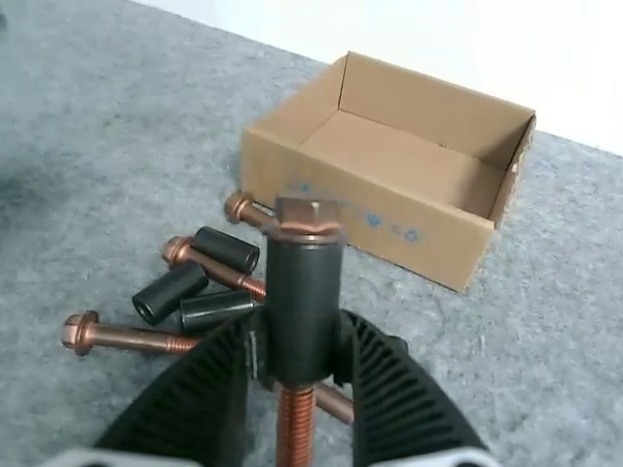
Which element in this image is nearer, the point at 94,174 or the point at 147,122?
the point at 94,174

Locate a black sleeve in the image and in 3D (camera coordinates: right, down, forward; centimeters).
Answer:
(302,311), at (-0.2, 1.8, 11.1)

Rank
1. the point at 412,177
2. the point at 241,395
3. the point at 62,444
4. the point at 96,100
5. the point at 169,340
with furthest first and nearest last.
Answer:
the point at 96,100, the point at 412,177, the point at 169,340, the point at 62,444, the point at 241,395

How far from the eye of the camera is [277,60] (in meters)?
0.455

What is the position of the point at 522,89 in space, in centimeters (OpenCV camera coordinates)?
(18.3, -12.5, 40.0)

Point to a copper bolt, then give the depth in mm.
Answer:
(309, 217), 102 mm

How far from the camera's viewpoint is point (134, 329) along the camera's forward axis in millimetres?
217

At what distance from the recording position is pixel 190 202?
11.63 inches

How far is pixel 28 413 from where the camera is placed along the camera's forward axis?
194 millimetres

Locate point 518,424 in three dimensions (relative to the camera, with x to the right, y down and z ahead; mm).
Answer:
(94, 87, 211)

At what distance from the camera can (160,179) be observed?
30.8 cm

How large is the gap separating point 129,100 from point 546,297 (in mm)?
331

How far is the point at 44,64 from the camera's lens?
1.312 ft

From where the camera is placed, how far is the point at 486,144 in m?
0.351

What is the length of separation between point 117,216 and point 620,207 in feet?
1.142

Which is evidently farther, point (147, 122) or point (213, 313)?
point (147, 122)

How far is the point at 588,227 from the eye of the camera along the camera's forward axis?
1.048 feet

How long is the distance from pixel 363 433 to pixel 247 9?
1.547ft

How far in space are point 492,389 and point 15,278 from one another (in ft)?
0.795
